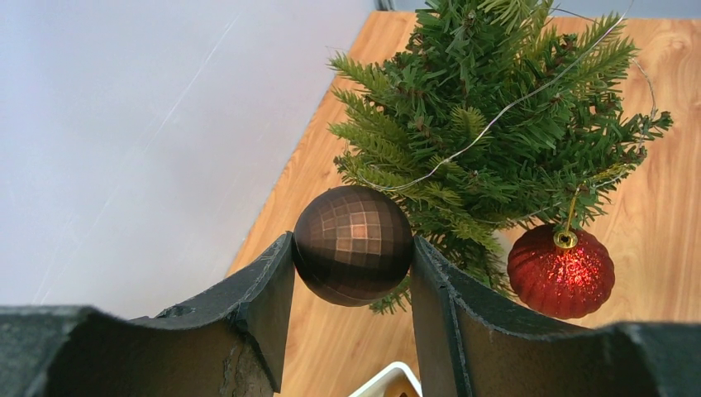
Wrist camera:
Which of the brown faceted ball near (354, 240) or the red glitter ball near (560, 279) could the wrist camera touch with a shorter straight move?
the brown faceted ball
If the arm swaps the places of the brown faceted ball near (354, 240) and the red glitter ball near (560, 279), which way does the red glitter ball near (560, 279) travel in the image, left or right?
left
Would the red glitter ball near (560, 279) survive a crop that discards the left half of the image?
yes
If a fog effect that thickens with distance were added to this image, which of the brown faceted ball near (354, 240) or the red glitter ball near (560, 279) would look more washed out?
the red glitter ball
